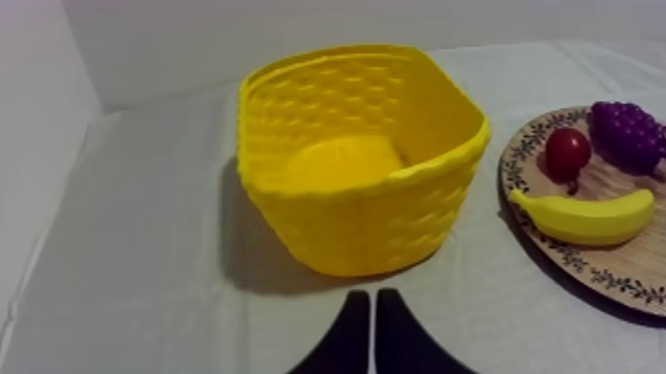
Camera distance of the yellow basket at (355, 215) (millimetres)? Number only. 297
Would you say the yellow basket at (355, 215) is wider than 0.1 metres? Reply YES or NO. YES
